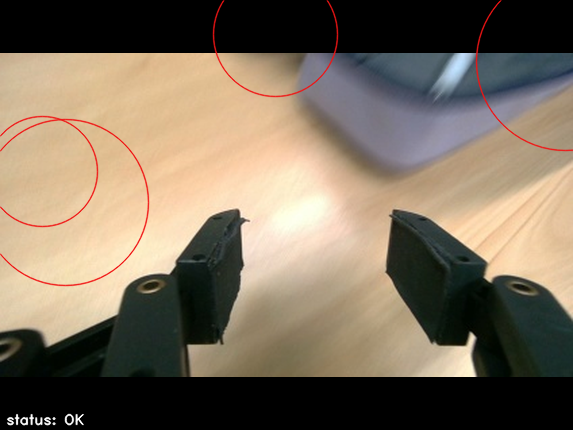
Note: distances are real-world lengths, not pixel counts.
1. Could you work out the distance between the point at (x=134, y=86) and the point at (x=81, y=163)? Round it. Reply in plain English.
roughly 0.06m
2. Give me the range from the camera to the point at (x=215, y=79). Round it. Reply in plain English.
Around 0.19m.
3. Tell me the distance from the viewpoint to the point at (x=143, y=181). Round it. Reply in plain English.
The depth is 0.15m.
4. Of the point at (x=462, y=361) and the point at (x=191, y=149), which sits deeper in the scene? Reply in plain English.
The point at (x=191, y=149) is more distant.
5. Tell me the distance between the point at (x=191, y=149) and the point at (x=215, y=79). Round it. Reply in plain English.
My estimate is 0.06m.
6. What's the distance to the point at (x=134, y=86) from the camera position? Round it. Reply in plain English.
About 0.18m.
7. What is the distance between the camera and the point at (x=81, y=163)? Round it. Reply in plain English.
Around 0.15m.
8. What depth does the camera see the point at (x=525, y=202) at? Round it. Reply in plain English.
About 0.15m.
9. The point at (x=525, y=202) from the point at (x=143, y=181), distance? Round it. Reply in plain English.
My estimate is 0.19m.
